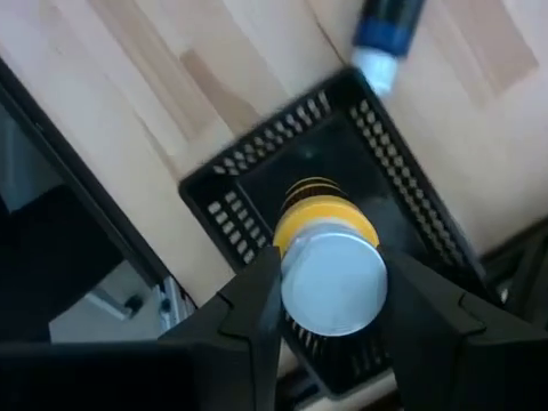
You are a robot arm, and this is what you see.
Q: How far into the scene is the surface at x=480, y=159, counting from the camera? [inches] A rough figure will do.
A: 9 inches
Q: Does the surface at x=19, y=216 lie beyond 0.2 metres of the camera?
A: Yes
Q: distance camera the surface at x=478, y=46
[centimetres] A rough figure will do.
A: 21 centimetres
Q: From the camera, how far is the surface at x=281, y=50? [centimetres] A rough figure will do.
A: 23 centimetres
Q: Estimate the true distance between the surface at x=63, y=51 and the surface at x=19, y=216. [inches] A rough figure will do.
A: 15 inches
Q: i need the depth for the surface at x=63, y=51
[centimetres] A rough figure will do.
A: 25 centimetres
